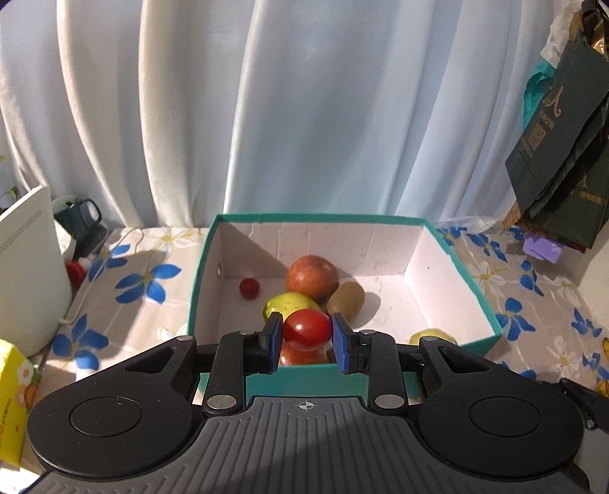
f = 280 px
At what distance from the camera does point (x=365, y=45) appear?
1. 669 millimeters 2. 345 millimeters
2.
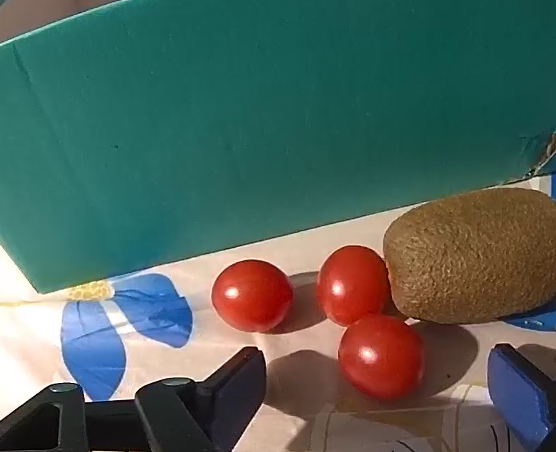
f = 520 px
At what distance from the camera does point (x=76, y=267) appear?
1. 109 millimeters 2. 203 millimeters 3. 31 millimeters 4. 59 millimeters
2.
